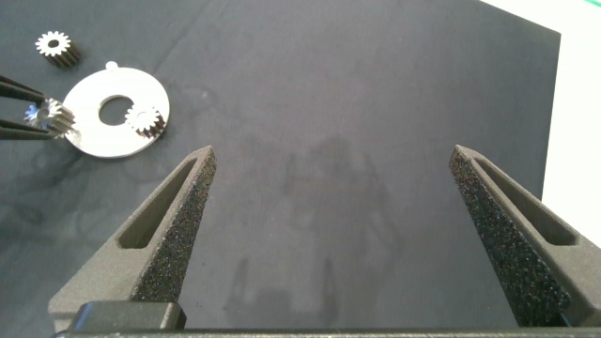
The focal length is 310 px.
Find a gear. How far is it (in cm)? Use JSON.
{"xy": [57, 48], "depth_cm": 42.2}
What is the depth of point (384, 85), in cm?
49.6
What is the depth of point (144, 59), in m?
0.464
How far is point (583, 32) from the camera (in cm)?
59.5
